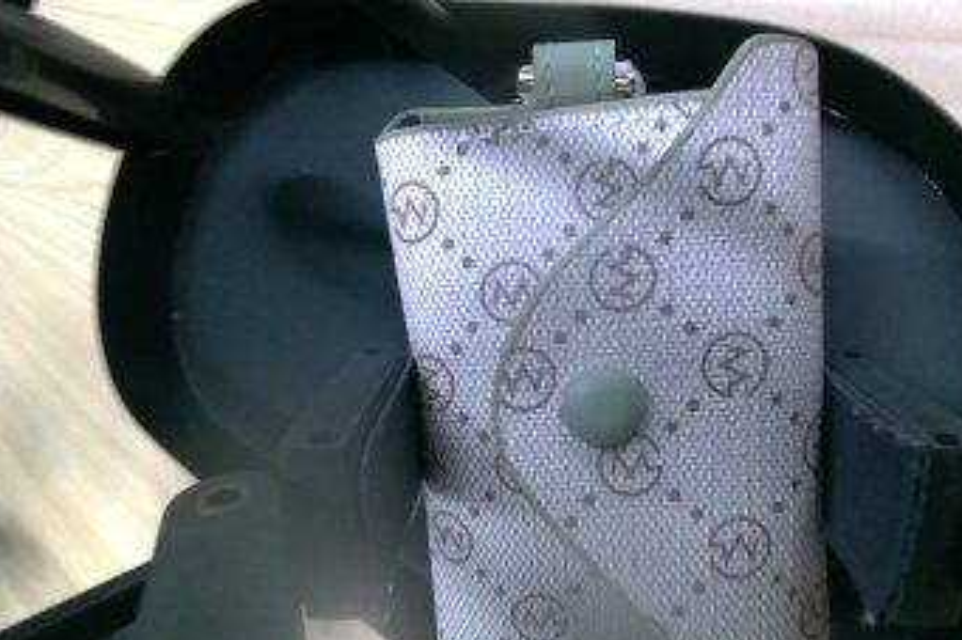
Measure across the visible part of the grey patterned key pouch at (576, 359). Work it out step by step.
Real span ≈ 5.3 cm
Endpoints: (419, 363), (820, 355)
Span in pixels = √((820 − 419)² + (363 − 355)²) = 401 px
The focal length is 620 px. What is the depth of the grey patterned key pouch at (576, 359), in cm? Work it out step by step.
Distance from the camera = focal length × real span ÷ span in pixels = 620 × 5.3 ÷ 401 = 8.2 cm
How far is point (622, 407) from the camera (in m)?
0.077
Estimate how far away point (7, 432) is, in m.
0.312
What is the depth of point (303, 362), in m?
0.210
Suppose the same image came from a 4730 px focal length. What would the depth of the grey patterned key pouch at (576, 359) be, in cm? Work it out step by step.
Distance from the camera = focal length × real span ÷ span in pixels = 4730 × 5.3 ÷ 401 = 62.5 cm
